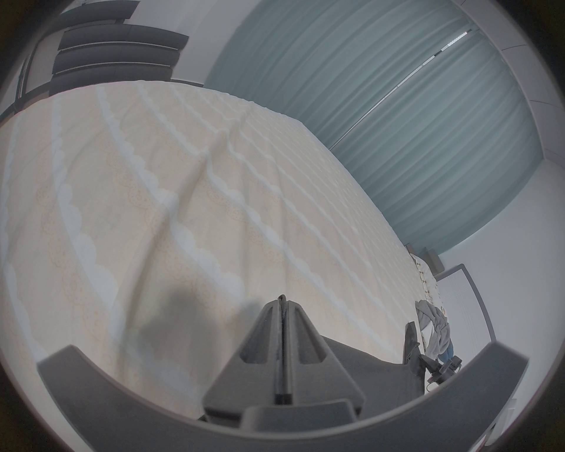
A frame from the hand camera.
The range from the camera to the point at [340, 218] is 34.8 cm.
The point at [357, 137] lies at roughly 109.0 cm from the camera.
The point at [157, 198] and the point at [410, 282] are 93.2 cm apart.
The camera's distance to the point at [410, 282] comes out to 58.2 cm.
